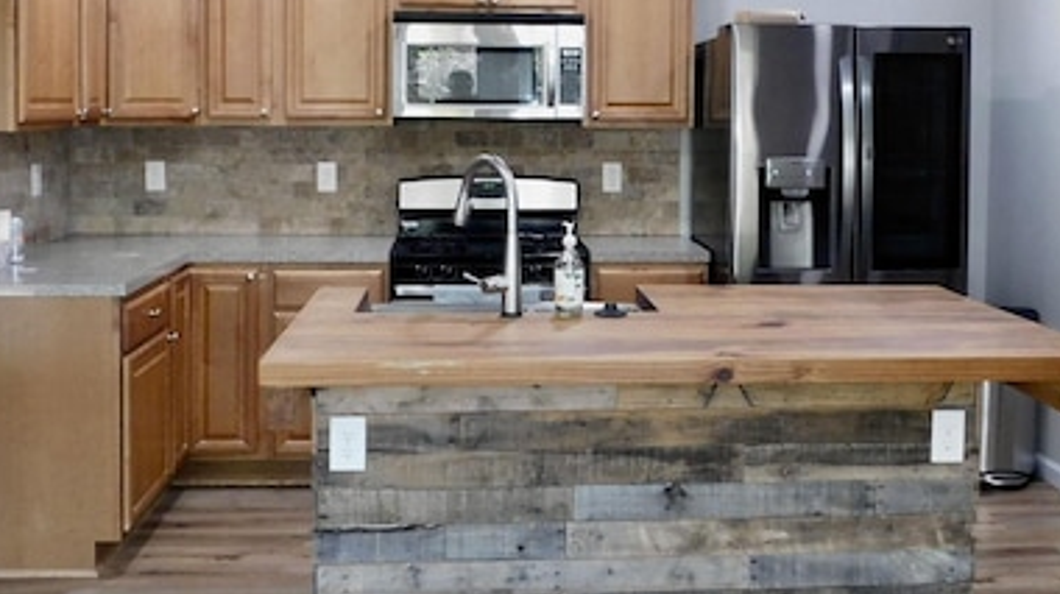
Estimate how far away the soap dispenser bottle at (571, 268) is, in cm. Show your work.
Endpoints: (569, 221), (569, 315)
Actual size ≈ 23.6 cm
Apparent size = 315 − 221 = 94 px
Focal length ≈ 1240 px
Depth = focal length × actual size ÷ apparent size = 1240 × 23.6 ÷ 94 = 311.3 cm
